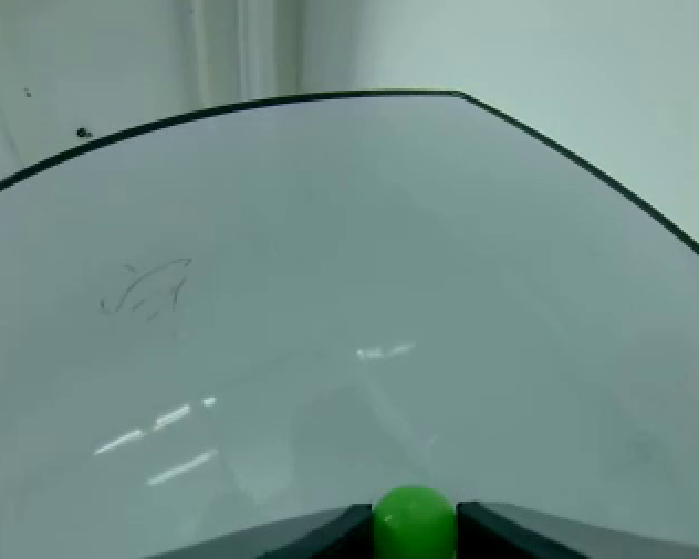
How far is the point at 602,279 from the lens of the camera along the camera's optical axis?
0.190 m

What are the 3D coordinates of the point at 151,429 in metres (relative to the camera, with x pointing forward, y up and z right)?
(0.114, -0.054, -0.078)

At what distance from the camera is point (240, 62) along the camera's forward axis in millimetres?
1673

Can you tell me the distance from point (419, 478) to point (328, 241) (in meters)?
0.137

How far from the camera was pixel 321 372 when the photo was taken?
134mm

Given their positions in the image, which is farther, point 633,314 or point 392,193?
point 392,193

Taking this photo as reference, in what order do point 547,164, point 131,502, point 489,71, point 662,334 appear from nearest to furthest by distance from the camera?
1. point 131,502
2. point 662,334
3. point 547,164
4. point 489,71

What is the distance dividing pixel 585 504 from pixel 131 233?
27.9 centimetres

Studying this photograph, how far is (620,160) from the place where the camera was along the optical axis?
622mm

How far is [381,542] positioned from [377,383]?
0.201 feet

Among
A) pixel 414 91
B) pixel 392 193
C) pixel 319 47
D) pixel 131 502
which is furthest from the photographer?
pixel 319 47

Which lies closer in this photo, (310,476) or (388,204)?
(310,476)

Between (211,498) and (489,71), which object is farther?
(489,71)

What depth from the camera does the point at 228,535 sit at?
9.8cm

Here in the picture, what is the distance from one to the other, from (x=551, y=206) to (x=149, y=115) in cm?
205.7

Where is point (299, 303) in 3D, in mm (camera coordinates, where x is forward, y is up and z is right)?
(162, -11, -24)

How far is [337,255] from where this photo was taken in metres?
0.190

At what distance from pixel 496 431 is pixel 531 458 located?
1.8 cm

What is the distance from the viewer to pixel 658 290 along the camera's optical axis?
188mm

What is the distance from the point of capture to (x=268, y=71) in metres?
1.723

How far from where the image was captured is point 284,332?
0.149 metres

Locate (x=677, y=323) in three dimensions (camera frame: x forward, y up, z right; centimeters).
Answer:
(16.4, -2.1, 22.5)

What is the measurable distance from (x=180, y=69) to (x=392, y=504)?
2150 mm
